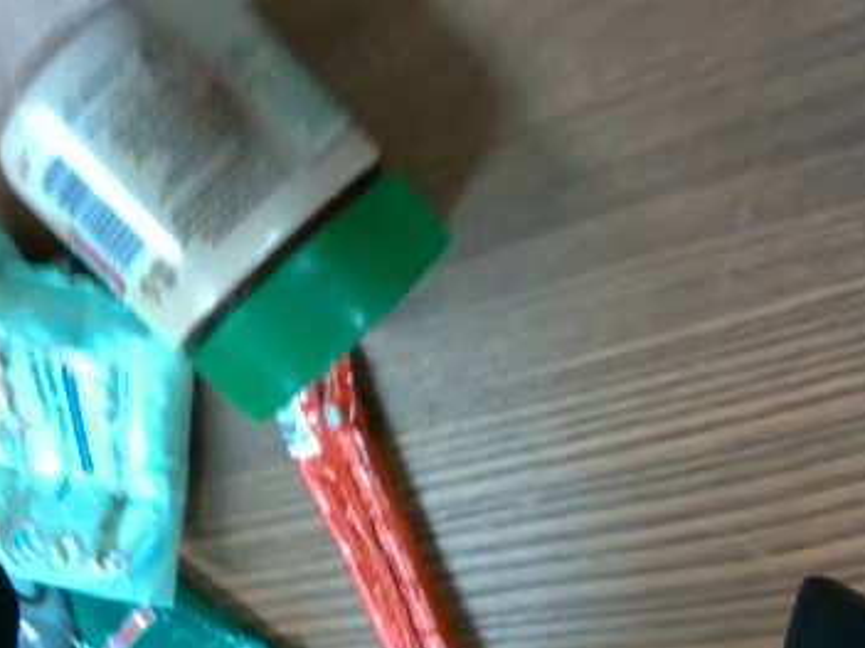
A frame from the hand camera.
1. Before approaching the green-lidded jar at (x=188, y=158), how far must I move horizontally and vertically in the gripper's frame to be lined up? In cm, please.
Left by 4.2 cm, up by 3.5 cm.
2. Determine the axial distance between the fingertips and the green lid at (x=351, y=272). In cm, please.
Approximately 8.0 cm.
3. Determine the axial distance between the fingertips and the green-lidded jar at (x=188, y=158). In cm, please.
Approximately 8.2 cm.
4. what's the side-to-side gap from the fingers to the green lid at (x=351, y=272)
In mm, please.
Left by 11 mm.
